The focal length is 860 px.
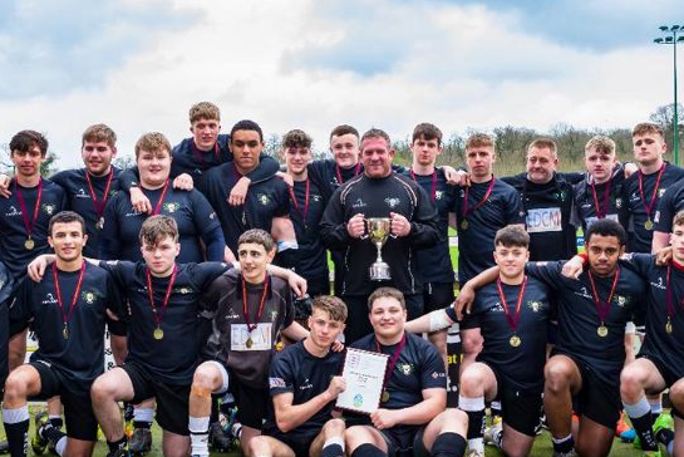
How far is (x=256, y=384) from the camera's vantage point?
16.9 ft

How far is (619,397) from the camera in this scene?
16.8 ft

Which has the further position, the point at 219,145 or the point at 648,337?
the point at 219,145

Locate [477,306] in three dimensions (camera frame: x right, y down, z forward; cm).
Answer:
(86, 49, 539)

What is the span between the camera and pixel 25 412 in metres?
4.91

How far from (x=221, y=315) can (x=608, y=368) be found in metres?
2.37

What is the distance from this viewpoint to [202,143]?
21.1ft

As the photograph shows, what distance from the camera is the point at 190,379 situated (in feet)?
17.2

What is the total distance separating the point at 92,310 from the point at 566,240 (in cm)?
355

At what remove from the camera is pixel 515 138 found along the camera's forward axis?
44537mm

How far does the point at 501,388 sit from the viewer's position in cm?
522

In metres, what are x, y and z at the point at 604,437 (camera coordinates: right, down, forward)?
(1.58, 1.26, 5.12)

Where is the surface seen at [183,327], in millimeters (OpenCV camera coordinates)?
(-966, 603, 5266)

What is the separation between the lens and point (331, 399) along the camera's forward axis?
481 centimetres

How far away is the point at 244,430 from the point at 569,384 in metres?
1.99

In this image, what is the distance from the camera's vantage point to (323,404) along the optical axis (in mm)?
4764

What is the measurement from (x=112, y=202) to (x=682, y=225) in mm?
3646

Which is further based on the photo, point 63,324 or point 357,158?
point 357,158

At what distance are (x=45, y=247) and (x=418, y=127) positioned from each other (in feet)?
8.96

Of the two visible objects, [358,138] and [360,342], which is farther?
[358,138]

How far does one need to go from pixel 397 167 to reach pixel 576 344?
6.24ft
